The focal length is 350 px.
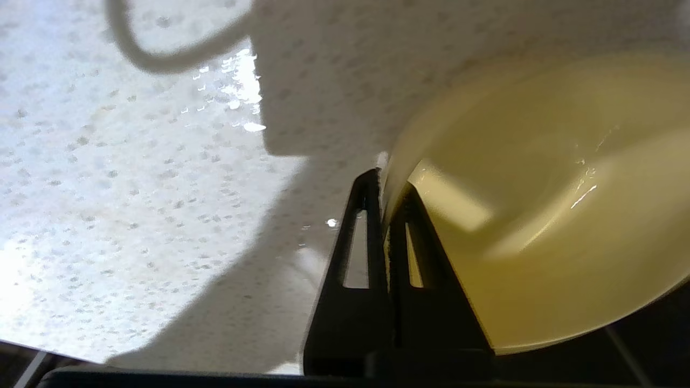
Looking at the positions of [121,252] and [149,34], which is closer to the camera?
[149,34]

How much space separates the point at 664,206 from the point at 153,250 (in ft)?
0.731

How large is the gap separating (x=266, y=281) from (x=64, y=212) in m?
0.096

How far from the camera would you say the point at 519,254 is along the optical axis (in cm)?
16.7

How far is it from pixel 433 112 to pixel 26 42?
13.9 cm

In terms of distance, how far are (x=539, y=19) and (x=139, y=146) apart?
6.01 inches

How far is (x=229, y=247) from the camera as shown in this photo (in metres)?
0.172

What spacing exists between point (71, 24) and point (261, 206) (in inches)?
3.54

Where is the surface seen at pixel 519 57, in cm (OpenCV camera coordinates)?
(6.0, -4.9, 12.3)

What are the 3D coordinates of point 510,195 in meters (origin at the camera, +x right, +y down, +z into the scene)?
(0.073, -0.001, 0.158)

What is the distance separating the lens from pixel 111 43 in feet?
0.381

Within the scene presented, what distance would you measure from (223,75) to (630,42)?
5.65 inches

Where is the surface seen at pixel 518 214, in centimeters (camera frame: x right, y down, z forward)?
(8.0, 0.8, 16.4)

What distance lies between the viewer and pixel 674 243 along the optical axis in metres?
0.138

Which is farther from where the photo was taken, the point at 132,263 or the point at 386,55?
the point at 132,263

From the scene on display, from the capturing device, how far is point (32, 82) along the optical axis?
0.122 m

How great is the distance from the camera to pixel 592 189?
0.503ft

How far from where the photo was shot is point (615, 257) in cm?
15.2

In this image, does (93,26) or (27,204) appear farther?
(27,204)

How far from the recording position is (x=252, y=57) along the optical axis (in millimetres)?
120

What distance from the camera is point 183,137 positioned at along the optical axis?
0.136 m
